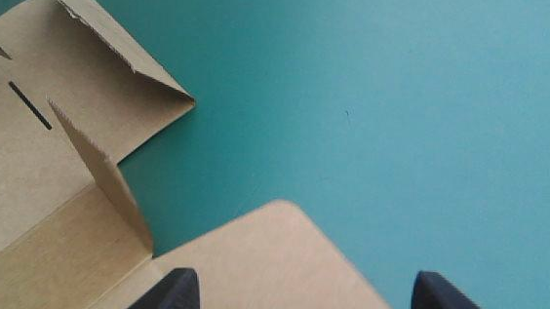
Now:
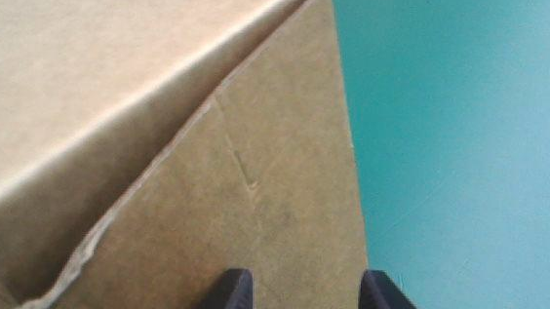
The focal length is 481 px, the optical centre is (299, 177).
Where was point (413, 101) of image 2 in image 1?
[228, 126]
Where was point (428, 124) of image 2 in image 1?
[243, 144]
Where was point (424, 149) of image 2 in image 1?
[243, 165]
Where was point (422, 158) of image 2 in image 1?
[243, 172]
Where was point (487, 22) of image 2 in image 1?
[270, 50]
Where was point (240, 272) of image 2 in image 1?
on the gripper
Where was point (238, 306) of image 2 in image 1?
on the gripper
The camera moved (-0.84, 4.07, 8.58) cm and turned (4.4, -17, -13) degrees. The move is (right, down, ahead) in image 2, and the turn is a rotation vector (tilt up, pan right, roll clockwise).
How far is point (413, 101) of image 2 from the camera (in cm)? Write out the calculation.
Match in image 1: (228, 126)
Lens distortion: small
Without the rotation = (228, 126) rotated by (-4.4, 17, 13) degrees = (380, 165)
Shift in y = 165 - 101 = 64 px
Pixels from centre = 165 - 177 = -12 px
Depth = (focal length * move down - pixels from centre * move ahead) / shift = (481 * 4.07 - (-12) * 8.58) / 64 = (1957.67 - (-102.96)) / 64 = 2060.63 / 64 = 32.2 cm
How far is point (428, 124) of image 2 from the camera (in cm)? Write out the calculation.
Match in image 1: (243, 144)
Lens distortion: small
Without the rotation = (243, 144) rotated by (-4.4, 17, 13) degrees = (390, 185)
Shift in y = 185 - 124 = 61 px
Pixels from centre = 185 - 177 = 8 px
Depth = (focal length * move down - pixels from centre * move ahead) / shift = (481 * 4.07 - 8 * 8.58) / 61 = (1957.67 - 68.64) / 61 = 1889.03 / 61 = 31.0 cm
